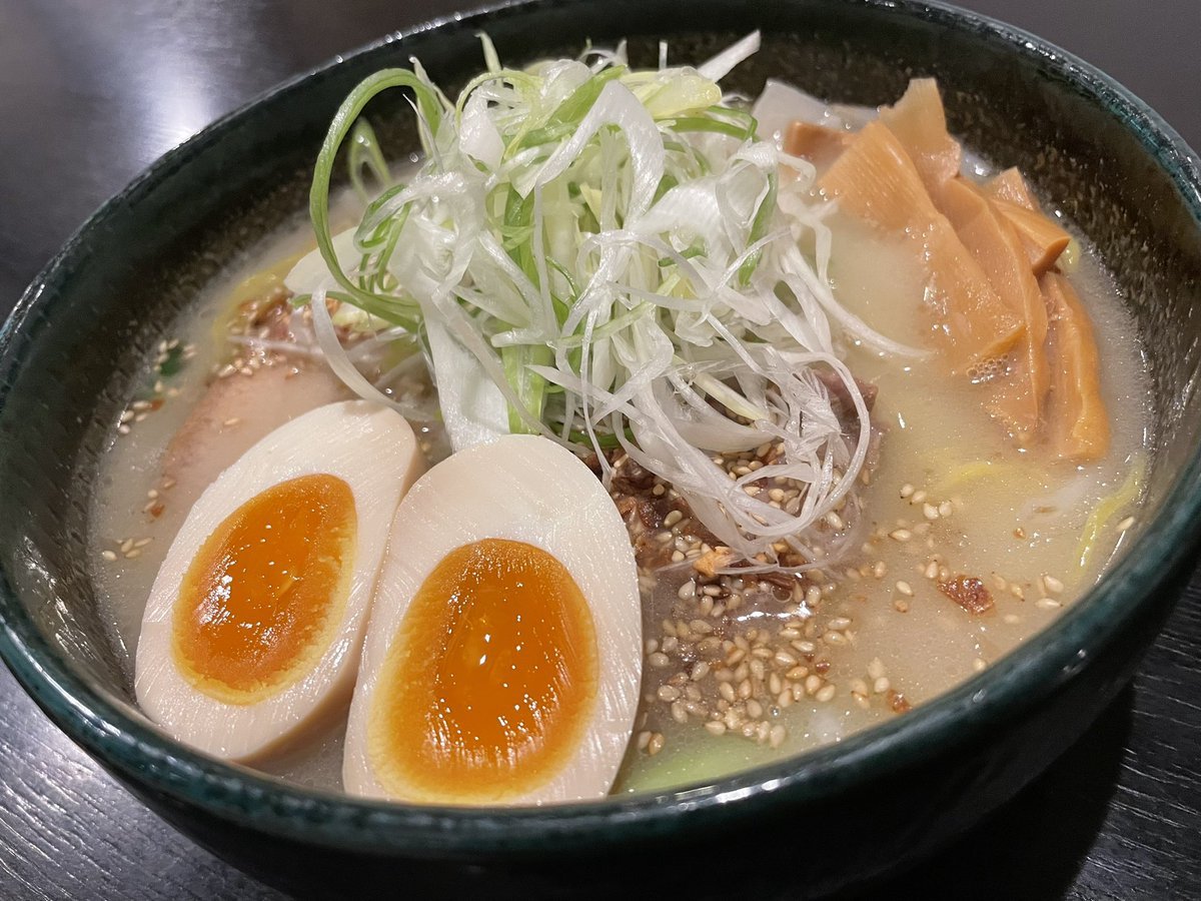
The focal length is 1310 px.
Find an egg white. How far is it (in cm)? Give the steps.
Location: (551, 525)
Edges: (504, 438), (529, 803)
Size in pixels = sqrt((529 - 504)^2 + (803 - 438)^2) = 366 px
Actual size ≈ 5.4 cm
Distance from the camera = focal length * actual size / size in pixels = 1310 * 5.4 / 366 = 19.3 cm
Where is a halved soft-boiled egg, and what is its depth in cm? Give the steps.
Location: (500, 637)
Edges: (461, 803), (544, 438)
Size in pixels = sqrt((544 - 461)^2 + (803 - 438)^2) = 374 px
Actual size ≈ 5.2 cm
Distance from the camera = focal length * actual size / size in pixels = 1310 * 5.2 / 374 = 18.2 cm
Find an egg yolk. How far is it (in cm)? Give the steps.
Location: (485, 678)
Edges: (427, 800), (545, 553)
Size in pixels = sqrt((545 - 427)^2 + (800 - 553)^2) = 274 px
Actual size ≈ 3.8 cm
Distance from the camera = focal length * actual size / size in pixels = 1310 * 3.8 / 274 = 18.2 cm
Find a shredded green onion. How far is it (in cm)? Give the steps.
Location: (611, 280)
Edges: (350, 97), (865, 453)
Size in pixels = sqrt((865 - 350)^2 + (453 - 97)^2) = 626 px
Actual size ≈ 10.4 cm
Distance from the camera = focal length * actual size / size in pixels = 1310 * 10.4 / 626 = 21.8 cm
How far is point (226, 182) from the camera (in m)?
0.262
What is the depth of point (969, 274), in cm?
22.2
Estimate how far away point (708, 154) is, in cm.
23.4
